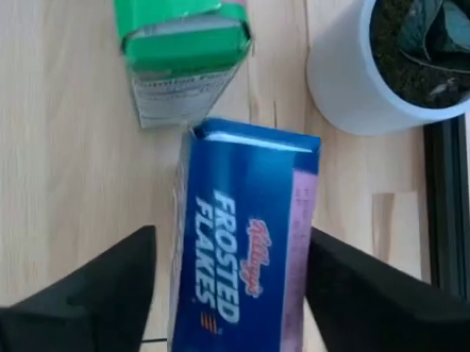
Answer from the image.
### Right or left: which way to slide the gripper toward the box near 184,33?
left

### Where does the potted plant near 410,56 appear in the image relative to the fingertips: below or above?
Above.

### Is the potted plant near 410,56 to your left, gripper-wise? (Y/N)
N.

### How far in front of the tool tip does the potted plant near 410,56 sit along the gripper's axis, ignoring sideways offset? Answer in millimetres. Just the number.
111

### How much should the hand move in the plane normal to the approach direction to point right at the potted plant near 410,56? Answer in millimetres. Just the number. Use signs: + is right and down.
112, -54

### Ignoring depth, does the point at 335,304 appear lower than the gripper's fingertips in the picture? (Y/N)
Y.

